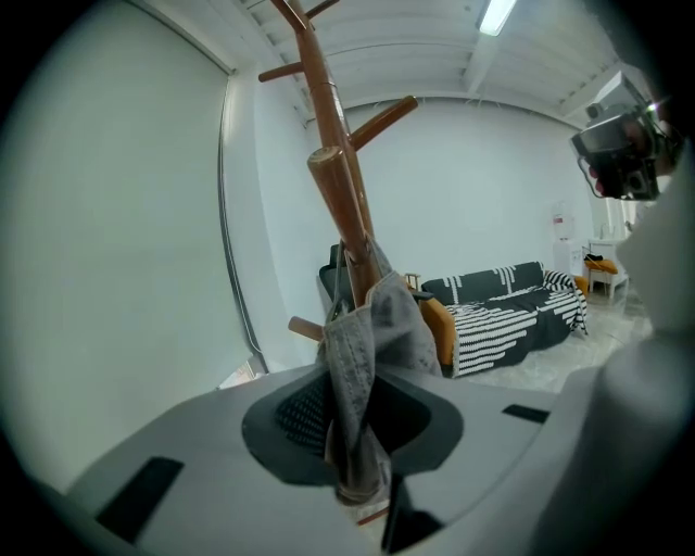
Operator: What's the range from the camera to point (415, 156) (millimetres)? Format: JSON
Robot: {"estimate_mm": 1563}
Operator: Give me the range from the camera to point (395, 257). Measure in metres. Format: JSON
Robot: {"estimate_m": 1.775}
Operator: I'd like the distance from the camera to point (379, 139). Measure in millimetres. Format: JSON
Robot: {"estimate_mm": 1594}
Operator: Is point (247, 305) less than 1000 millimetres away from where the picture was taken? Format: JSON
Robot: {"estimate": true}
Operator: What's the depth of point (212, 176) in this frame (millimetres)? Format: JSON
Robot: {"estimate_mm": 655}
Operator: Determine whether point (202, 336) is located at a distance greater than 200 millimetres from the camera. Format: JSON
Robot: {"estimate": true}
